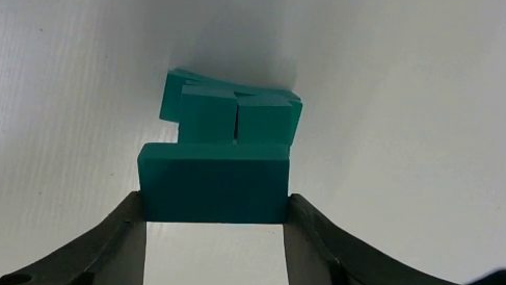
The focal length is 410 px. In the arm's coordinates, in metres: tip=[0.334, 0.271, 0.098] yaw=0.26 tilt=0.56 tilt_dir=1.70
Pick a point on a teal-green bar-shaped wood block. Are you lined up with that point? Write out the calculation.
Teal-green bar-shaped wood block: pixel (209, 107)
Spot straight below the gripper: (217, 202)
Gap right in the image ≈ 0.000 m
Gap up in the image ≈ 0.027 m
Image right, in the arm's axes = (cos(yaw), sin(yaw)) = (cos(0.26), sin(0.26)) = (0.966, 0.257)
Image up, in the arm's axes = (-sin(yaw), cos(yaw)) = (-0.257, 0.966)
Move = gap right · image right + gap up · image up = 0.000 · (0.966, 0.257) + 0.027 · (-0.257, 0.966) = (-0.007, 0.026) m
Goal = tip + move = (0.334, 0.271) + (-0.007, 0.026) = (0.327, 0.297) m
Distance to move = √((-0.007)² + 0.026²) = 0.027 m
Lined up (within 0.02 m)? 0.027 ≥ 0.02, so no
